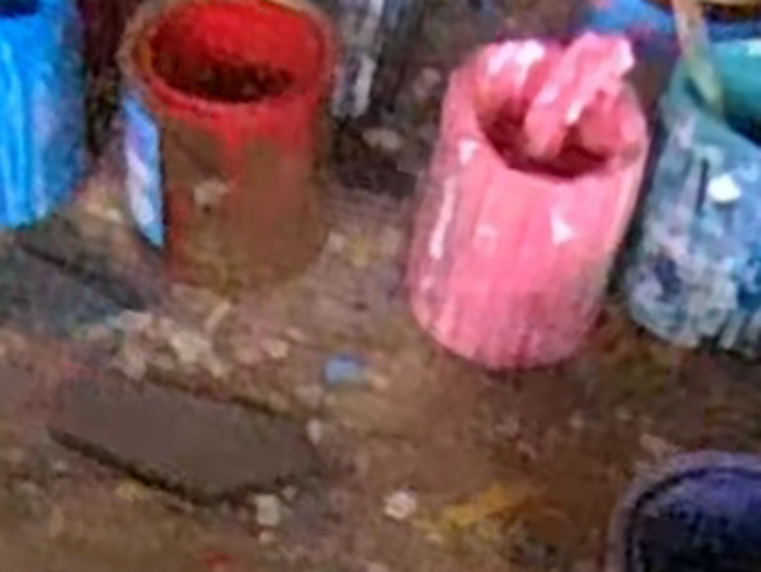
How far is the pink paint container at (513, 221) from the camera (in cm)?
87.2
